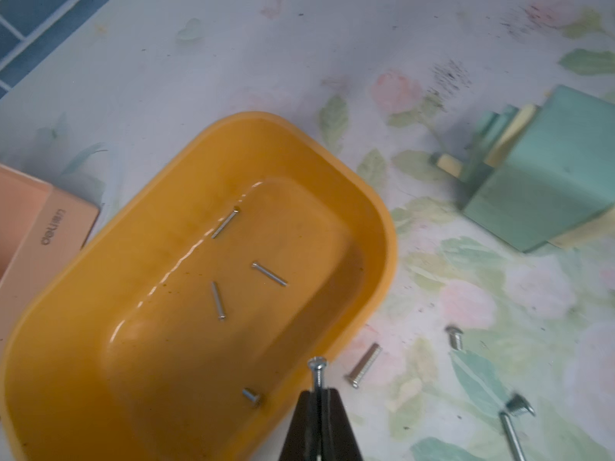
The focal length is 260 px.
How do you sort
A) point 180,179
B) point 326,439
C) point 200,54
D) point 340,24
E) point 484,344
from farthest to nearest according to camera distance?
point 200,54
point 340,24
point 180,179
point 484,344
point 326,439

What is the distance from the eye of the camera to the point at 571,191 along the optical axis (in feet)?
0.391

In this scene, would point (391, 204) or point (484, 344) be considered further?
point (391, 204)

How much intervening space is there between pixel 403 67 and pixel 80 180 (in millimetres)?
347

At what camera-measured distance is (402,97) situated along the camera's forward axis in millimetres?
242

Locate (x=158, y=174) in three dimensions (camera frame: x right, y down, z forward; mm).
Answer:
(-106, -37, 195)

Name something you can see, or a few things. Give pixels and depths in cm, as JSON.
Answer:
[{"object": "yellow box", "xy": [390, 247], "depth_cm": 14.1}]

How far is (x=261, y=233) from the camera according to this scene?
0.225 meters

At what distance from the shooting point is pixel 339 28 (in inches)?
11.15

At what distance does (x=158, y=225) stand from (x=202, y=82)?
0.563ft

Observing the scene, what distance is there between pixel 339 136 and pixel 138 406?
26.8cm

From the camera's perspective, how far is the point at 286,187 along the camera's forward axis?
23.3 centimetres

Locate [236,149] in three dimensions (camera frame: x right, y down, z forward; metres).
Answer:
(-0.057, -0.061, 0.215)

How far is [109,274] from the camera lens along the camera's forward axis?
0.212 meters

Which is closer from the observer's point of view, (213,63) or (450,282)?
(450,282)

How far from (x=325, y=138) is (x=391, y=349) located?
0.179 meters

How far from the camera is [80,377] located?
0.669 ft

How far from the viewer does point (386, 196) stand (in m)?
0.215
